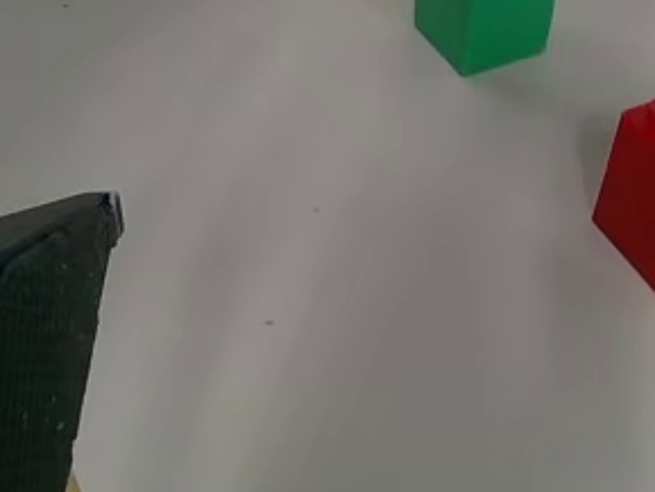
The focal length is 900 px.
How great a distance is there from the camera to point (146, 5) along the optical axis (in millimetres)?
298

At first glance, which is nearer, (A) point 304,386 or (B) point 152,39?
(A) point 304,386

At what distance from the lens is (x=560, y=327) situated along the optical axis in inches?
8.31

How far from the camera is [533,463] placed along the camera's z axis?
189 millimetres

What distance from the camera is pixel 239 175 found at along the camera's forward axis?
245mm

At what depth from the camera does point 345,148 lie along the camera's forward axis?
25.2 cm

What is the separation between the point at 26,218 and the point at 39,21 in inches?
8.84

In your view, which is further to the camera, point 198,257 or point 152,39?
point 152,39

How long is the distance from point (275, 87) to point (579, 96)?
0.304ft

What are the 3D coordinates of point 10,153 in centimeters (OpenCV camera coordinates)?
(-8.7, -2.6, 25.1)

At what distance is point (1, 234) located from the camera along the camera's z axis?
84 millimetres

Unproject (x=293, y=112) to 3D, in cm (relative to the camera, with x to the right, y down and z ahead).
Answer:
(-1.0, -4.0, 26.2)

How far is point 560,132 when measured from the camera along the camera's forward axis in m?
0.255

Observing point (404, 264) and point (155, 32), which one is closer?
point (404, 264)

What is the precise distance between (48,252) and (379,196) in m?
0.160

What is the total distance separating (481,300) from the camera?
216 millimetres

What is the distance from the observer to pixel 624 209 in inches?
8.61

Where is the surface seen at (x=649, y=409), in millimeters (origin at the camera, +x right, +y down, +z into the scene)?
(70, 35, 196)

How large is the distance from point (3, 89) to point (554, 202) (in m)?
0.164

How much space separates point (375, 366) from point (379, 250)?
3.4cm

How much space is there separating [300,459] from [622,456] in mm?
67
